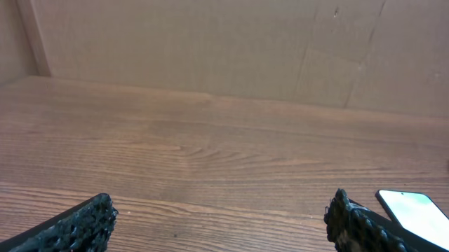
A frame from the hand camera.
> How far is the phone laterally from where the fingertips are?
Right 25.9 centimeters.
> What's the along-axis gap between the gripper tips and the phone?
15.9 centimeters.
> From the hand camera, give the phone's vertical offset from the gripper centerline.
Down 17.0 centimeters.
